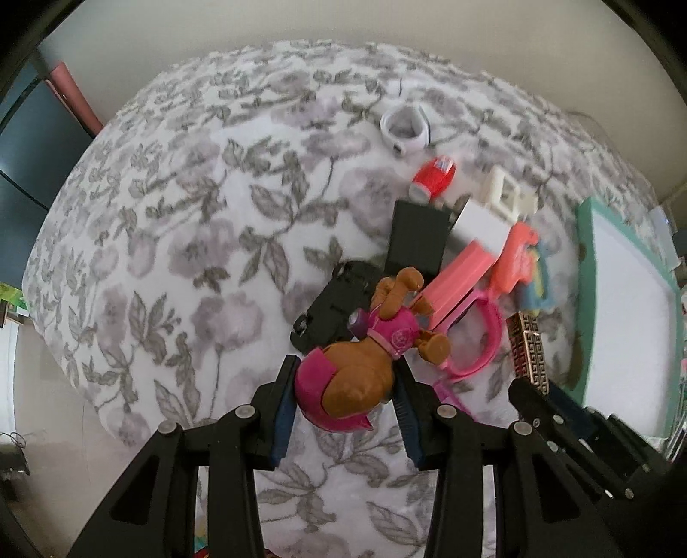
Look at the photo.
- the surface at [235, 126] camera depth: 0.241 m
- farther target (the surface at [390, 121], the surface at [496, 395]): the surface at [390, 121]
- true distance the surface at [389, 212] to the surface at [235, 126]: 0.207 m
- camera proximity the surface at [549, 170] vs the surface at [318, 302]: the surface at [318, 302]
- the surface at [384, 267] depth: 0.198 m
- camera range to the surface at [389, 212]: 0.211 m
